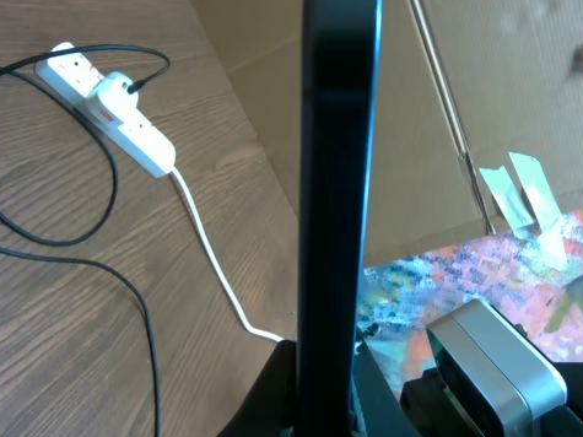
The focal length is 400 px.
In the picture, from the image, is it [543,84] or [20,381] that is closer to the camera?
[20,381]

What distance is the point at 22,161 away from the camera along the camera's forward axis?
42.5cm

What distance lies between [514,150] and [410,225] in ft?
0.965

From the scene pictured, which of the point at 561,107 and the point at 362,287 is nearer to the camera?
the point at 561,107

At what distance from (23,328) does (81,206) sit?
5.92 inches

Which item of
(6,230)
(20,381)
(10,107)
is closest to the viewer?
(20,381)

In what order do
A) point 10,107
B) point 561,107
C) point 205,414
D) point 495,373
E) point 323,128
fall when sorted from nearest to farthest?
1. point 323,128
2. point 495,373
3. point 10,107
4. point 205,414
5. point 561,107

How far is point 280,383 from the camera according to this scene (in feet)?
0.229

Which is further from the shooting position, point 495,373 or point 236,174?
point 236,174

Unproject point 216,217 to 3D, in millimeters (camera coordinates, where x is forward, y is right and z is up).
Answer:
(716, -133, 1)

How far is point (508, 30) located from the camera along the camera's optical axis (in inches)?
31.16

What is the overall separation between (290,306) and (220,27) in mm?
644

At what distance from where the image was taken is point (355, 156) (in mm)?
56

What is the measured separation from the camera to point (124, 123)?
1.776ft

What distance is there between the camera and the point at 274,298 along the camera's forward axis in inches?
32.03

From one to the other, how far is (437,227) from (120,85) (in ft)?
2.576

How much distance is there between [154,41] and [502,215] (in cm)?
85.1

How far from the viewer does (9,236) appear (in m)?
0.388

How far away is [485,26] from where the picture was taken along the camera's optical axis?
0.798m

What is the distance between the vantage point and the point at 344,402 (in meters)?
0.069

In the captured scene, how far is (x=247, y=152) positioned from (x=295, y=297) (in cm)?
34.5

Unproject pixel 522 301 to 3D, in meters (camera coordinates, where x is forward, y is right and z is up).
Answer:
(1.041, 0.618, -0.222)

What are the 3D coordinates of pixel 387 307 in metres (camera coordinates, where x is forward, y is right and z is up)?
(1.143, 0.277, -0.257)
